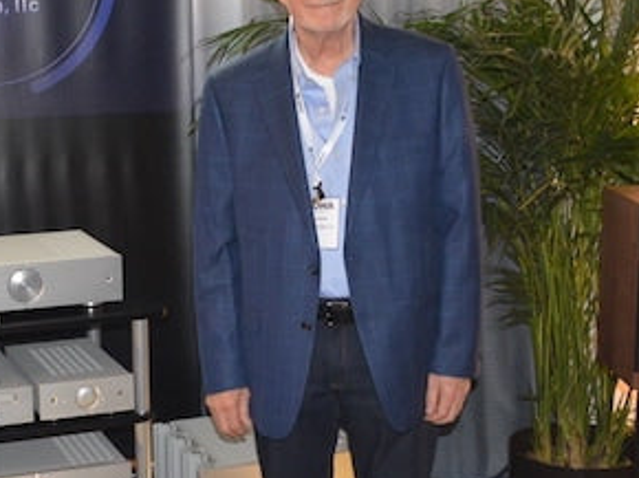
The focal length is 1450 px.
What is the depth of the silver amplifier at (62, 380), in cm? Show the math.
Opposite edges: (4, 349), (134, 409)
Physical size ≈ 30.3 cm
Size in pixels = √((134 − 4)² + (409 − 349)²) = 143 px
Depth = focal length × physical size / size in pixels = 1450 × 30.3 / 143 = 307.2 cm
